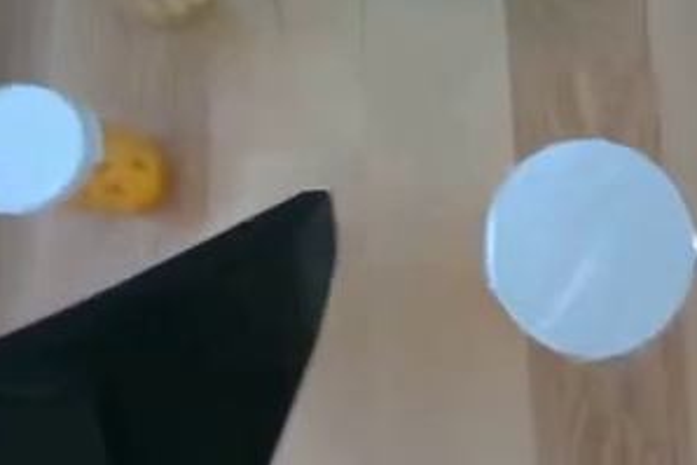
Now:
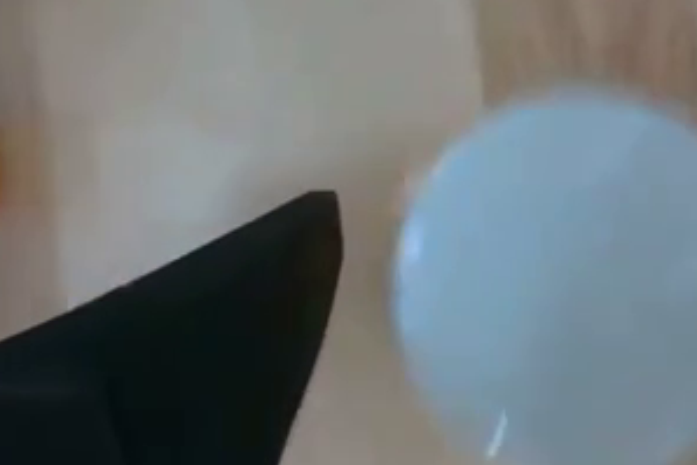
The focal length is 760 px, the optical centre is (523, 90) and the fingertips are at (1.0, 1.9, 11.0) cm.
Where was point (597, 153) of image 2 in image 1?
[599, 176]
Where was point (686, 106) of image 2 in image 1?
[654, 161]
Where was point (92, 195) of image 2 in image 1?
[236, 199]
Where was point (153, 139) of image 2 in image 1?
[284, 164]
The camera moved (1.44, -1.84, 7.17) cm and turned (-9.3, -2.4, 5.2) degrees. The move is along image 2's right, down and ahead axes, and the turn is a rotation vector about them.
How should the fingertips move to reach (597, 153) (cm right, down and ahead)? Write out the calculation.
Match in image 1: (599, 176)
Lens distortion: small
Corrected for the turn = (599, 176) rotated by (9.3, 2.4, -5.2) degrees = (633, 44)
Shift in y = 44 - 153 = -109 px
Pixels from centre = 44 - 90 = -46 px
Depth = (focal length * move down - pixels from centre * move ahead) / shift = (760 * (-1.84) - (-46) * 7.17) / (-109) = (-1398.4 - (-329.82)) / (-109) = -1068.58 / (-109) = 9.8 cm
Right of the camera = (x - centre x) * depth / focal length = (597 - 523) * 9.8 / 760 = 1.0 cm
Down from the camera = (y - centre y) * depth / focal length = (153 - 90) * 9.8 / 760 = 0.8 cm
Offset = (right, down, depth) - fingertips = (1.0, 0.8, 9.8) - (1.0, 1.9, 11.0) = (0.0, -1.1, -1.2) cm
Between the fingers? maybe
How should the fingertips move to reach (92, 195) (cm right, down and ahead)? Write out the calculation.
Match in image 1: (236, 199)
Lens distortion: small
Corrected for the turn = (236, 199) rotated by (9.3, 2.4, -5.2) degrees = (280, 98)
Shift in x = 280 - 92 = 188 px
Pixels from centre = 280 - 523 = -243 px
Depth = (focal length * move right - pixels from centre * move ahead) / shift = (760 * 1.44 - (-243) * 7.17) / 188 = (1094.4 - (-1742.31)) / 188 = 2836.71 / 188 = 15.1 cm
Right of the camera = (x - centre x) * depth / focal length = (92 - 523) * 15.1 / 760 = -8.6 cm
Down from the camera = (y - centre y) * depth / focal length = (195 - 90) * 15.1 / 760 = 2.1 cm
Offset = (right, down, depth) - fingertips = (-8.6, 2.1, 15.1) - (1.0, 1.9, 11.0) = (-9.6, 0.2, 4.1) cm
Between the fingers? no
